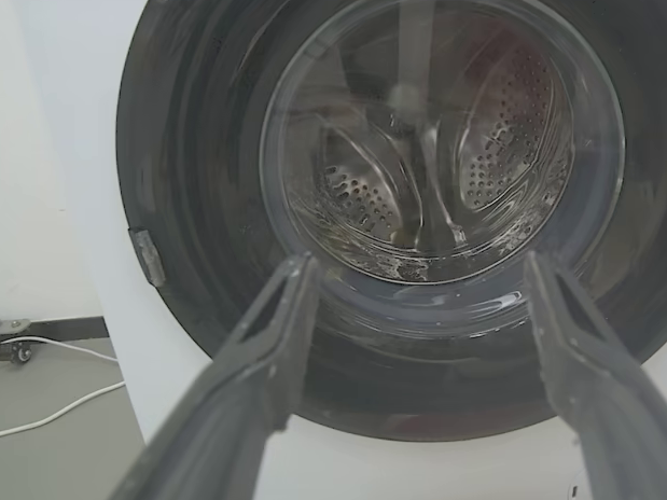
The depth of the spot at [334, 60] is 16.8 inches.
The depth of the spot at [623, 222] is 16.7 inches.
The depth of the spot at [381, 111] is 18.1 inches.
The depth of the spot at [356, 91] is 17.6 inches.
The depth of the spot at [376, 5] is 15.5 inches.
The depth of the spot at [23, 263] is 46.4 inches.
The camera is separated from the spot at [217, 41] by 15.0 inches.
